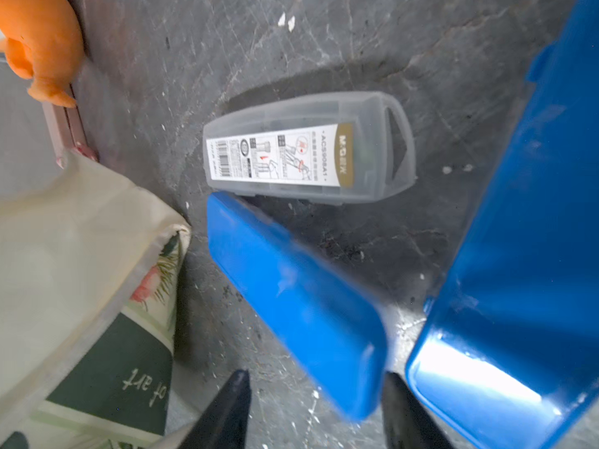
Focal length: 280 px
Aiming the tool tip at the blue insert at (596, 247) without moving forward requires 7.6 cm right and 4.9 cm up.
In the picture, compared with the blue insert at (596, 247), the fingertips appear lower.
